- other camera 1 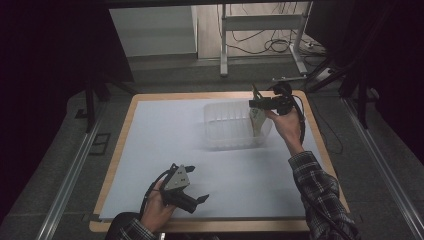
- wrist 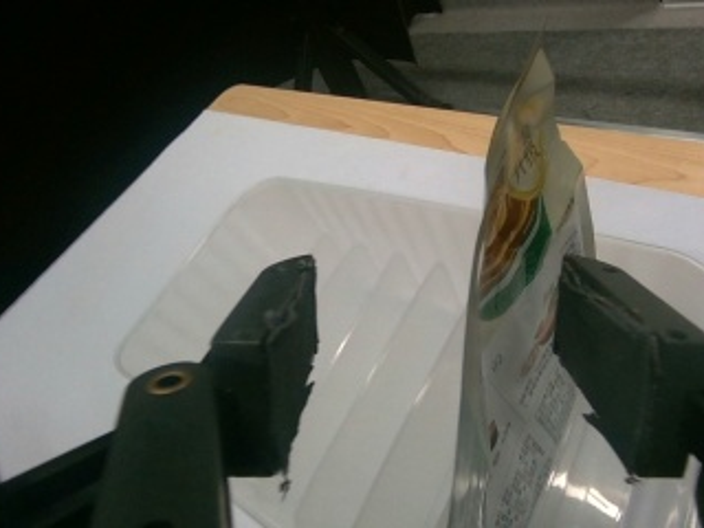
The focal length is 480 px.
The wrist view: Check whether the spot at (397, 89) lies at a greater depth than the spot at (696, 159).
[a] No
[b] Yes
b
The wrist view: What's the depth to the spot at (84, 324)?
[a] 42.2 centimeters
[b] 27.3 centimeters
a
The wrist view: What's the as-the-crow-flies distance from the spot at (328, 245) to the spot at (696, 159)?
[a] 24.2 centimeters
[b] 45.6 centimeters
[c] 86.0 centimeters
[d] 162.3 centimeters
a
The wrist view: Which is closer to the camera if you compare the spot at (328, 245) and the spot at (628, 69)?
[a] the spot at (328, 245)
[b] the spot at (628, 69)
a
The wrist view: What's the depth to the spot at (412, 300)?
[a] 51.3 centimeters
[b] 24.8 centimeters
b
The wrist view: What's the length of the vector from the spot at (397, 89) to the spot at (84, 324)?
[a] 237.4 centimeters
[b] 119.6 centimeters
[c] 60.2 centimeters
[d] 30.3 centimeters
b
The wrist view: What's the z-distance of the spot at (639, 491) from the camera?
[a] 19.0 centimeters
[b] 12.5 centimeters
a
